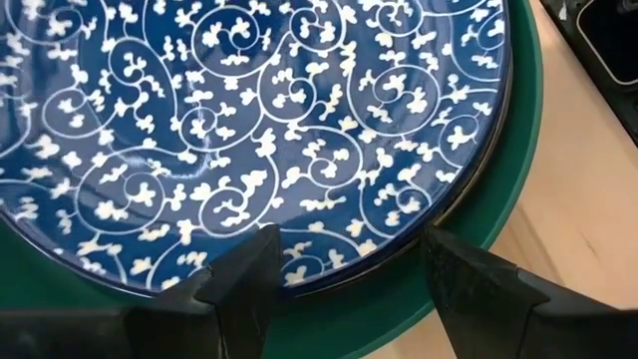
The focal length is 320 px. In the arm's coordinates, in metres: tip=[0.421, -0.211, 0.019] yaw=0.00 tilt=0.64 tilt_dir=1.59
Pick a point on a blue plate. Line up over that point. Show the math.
Blue plate: pixel (329, 265)
Going straight down, the gripper lands at: (351, 238)
Gap right in the image ≈ -0.008 m
Gap up in the image ≈ -0.010 m
Image right, in the arm's axes = (cos(yaw), sin(yaw)) = (cos(0.00), sin(0.00)) = (1.000, 0.000)
Image up, in the arm's axes = (-sin(yaw), cos(yaw)) = (0.000, 1.000)
Move = gap right × image right + gap up × image up = -0.008 × (1.000, 0.000) + (-0.010) × (0.000, 1.000) = (-0.008, -0.010) m
New position = tip + move = (0.421, -0.211) + (-0.008, -0.010) = (0.413, -0.221) m
Length of the move = √((-0.008)² + (-0.010)²) = 0.013 m
Already lined up (within 0.02 m)? 0.013 < 0.02, so yes
